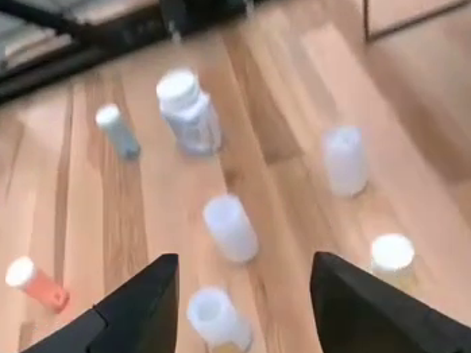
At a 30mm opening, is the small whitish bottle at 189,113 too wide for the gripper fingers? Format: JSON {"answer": true}
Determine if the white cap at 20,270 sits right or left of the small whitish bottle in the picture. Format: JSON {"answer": "left"}
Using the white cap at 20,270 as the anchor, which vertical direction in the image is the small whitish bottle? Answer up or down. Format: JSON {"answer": "up"}
